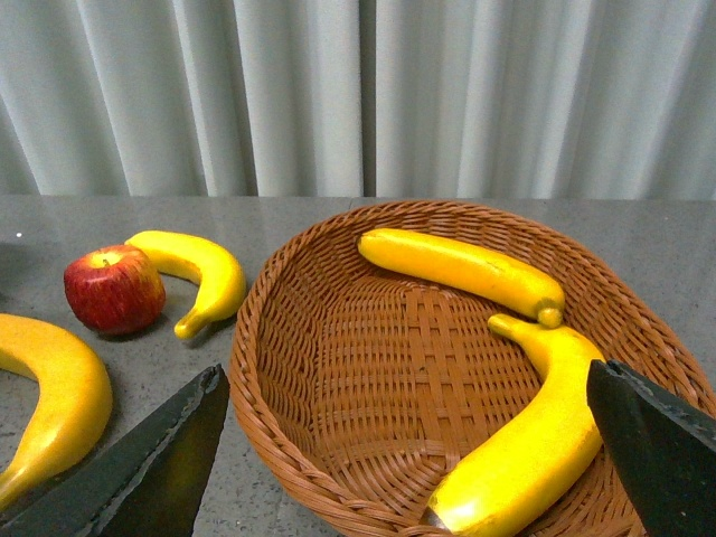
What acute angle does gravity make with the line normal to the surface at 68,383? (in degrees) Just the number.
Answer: 9
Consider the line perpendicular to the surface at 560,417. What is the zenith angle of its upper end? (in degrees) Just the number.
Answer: 2
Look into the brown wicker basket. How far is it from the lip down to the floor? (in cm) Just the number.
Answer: 6
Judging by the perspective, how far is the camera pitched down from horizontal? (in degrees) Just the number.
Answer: 30
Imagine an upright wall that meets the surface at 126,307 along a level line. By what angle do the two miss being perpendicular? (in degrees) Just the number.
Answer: 82
